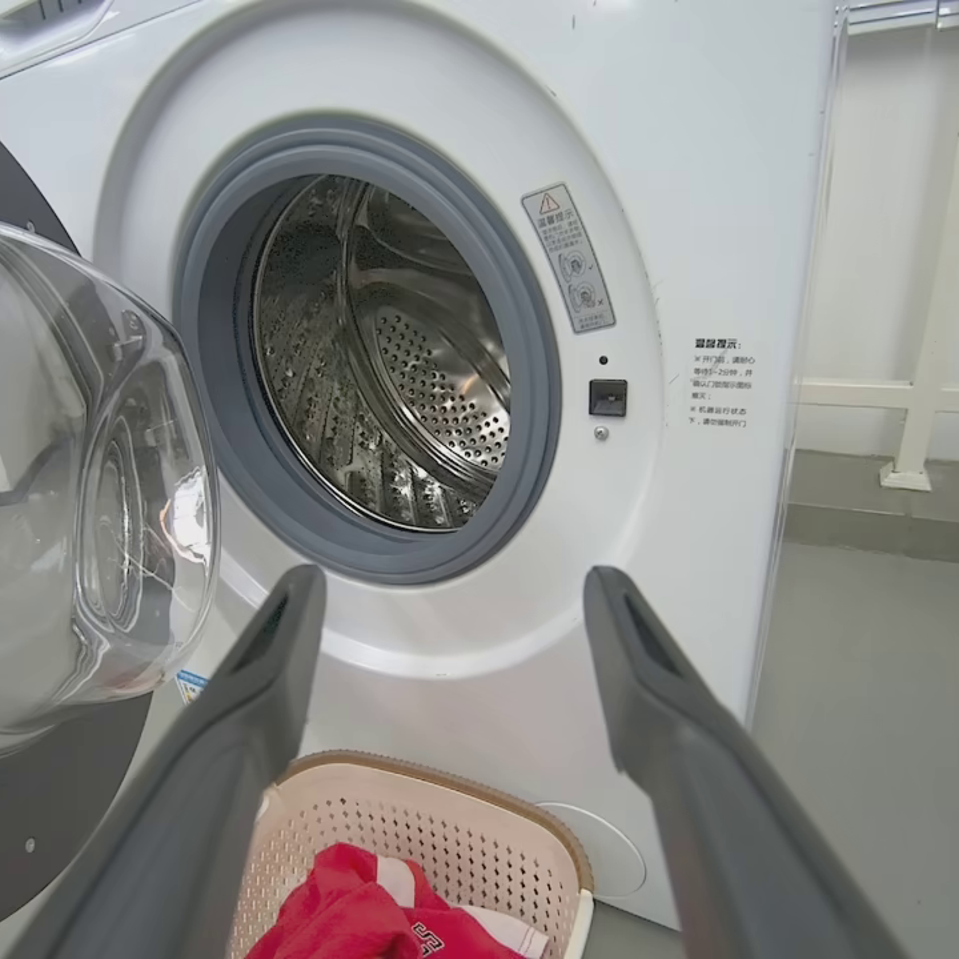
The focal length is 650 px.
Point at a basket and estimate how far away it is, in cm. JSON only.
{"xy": [502, 861], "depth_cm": 54.5}
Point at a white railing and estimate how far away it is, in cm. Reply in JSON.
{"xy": [922, 394], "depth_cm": 104.7}
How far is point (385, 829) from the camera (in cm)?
60.0
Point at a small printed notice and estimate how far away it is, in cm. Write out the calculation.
Location: (721, 361)
Edges: (718, 428), (722, 338)
Apparent size = sqrt((722 - 718)^2 + (428 - 338)^2) = 90 px
True size ≈ 4.6 cm
Distance = focal length * true size / apparent size = 650 * 4.6 / 90 = 33.2 cm
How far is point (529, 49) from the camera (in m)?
0.315
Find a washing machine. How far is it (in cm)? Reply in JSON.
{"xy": [449, 204], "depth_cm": 38.2}
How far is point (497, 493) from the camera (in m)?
0.450
